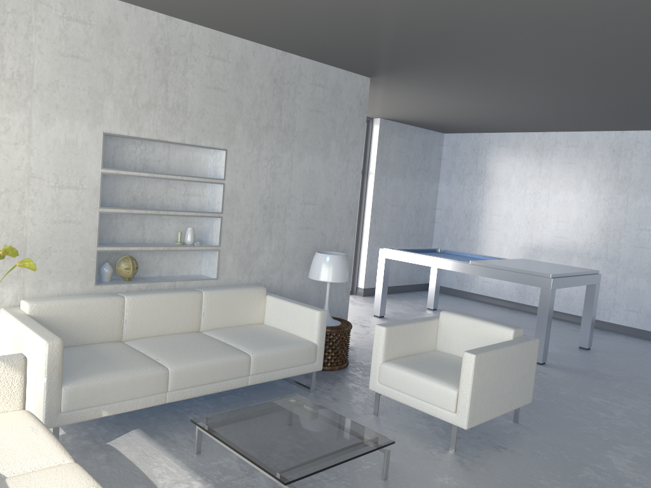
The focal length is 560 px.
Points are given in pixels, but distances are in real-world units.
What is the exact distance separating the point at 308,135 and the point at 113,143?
1601mm

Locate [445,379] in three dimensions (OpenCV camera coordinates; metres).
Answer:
(0.71, 0.80, 3.36)

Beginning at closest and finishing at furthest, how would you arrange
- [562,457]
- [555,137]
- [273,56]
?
[562,457], [273,56], [555,137]

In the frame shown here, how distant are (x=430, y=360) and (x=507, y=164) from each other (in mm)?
5141

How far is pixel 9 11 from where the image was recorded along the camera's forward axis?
3132 mm

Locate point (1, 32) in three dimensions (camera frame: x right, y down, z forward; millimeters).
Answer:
(-1791, -1169, 3118)

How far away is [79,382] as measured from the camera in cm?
283

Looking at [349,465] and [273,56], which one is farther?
[273,56]

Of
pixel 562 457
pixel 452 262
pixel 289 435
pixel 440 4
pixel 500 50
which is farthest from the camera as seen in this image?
pixel 452 262

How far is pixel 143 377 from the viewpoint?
10.0 ft

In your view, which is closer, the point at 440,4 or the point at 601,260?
the point at 440,4

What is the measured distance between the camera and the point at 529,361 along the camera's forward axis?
11.9ft

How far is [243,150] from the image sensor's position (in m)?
4.32

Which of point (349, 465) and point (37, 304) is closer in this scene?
point (349, 465)

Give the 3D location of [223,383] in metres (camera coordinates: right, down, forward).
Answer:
(-0.62, 0.85, 3.44)

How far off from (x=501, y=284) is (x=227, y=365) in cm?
566

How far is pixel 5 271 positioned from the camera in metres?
3.28

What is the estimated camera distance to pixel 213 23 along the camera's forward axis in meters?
3.87

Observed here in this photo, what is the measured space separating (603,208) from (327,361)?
15.0 ft

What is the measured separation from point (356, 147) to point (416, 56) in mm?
1139

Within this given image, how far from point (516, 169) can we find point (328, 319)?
4.59 m

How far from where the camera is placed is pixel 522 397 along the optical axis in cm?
362

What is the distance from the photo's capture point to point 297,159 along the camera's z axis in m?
4.71
